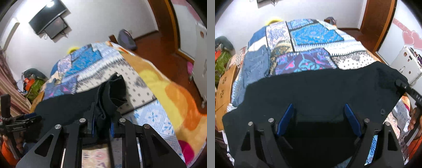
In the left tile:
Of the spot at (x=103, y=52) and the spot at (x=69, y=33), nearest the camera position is the spot at (x=103, y=52).
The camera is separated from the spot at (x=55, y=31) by 101.9 cm.
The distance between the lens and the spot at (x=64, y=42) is 127.8 cm.
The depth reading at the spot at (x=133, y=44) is 124.8 cm.
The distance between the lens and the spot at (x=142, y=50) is 120.6 cm.
